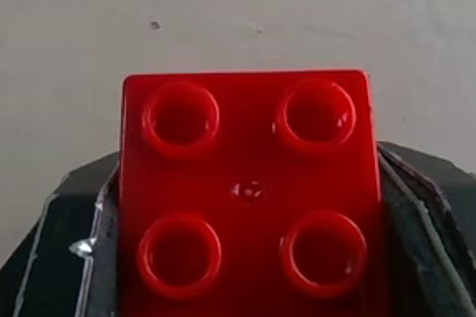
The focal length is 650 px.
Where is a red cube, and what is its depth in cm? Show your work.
Location: (249, 178)
Edge pixels: (120, 203), (380, 198)
Span in the image = √((380 - 120)² + (203 - 198)²) = 260 px
Real span ≈ 3.1 cm
Distance = focal length · real span / span in the image = 650 · 3.1 / 260 = 7.8 cm
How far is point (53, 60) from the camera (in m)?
0.153
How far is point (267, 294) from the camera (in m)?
0.074
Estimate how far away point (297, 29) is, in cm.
15.6
